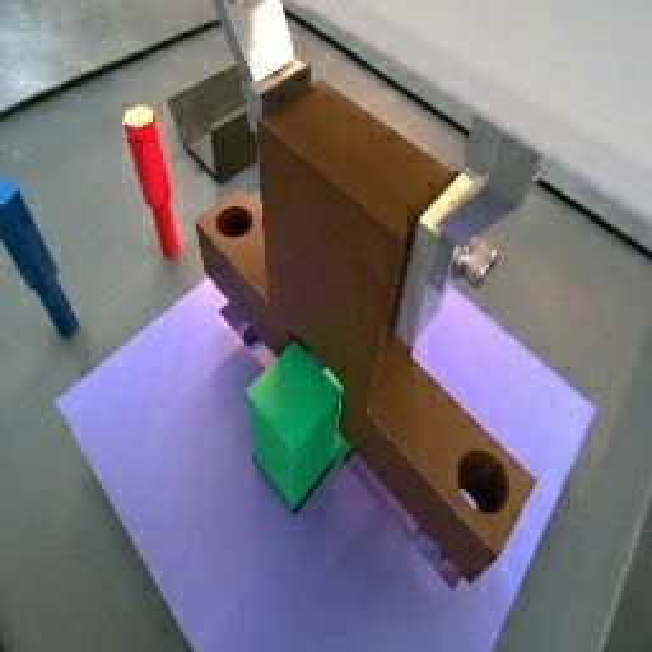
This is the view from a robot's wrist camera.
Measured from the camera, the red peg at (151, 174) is 30.1 cm away.
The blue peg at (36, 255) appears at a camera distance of 26.1 cm.
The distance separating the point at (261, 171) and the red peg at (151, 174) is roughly 18.8 cm.
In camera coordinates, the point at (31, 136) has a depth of 43.1 cm.
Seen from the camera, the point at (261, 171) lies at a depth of 15.1 cm.
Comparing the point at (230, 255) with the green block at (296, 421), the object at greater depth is the point at (230, 255).
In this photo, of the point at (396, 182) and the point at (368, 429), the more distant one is the point at (368, 429).
